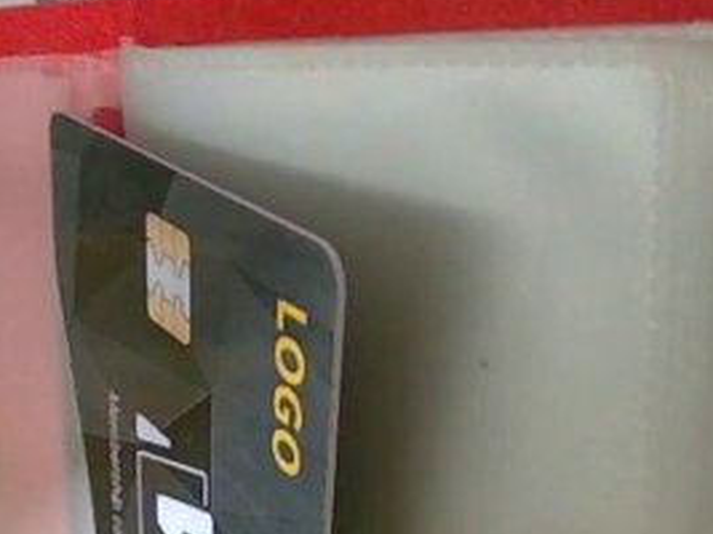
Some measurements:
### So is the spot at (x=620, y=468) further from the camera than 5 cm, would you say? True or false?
True

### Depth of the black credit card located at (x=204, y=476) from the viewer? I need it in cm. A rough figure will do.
I'd estimate 10 cm.

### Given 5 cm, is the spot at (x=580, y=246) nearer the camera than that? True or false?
False

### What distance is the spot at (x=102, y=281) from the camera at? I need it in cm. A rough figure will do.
It's about 11 cm away.

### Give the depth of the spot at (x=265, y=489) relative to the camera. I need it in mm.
Around 96 mm.

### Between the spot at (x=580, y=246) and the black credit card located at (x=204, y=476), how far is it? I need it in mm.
About 44 mm, straight-line.

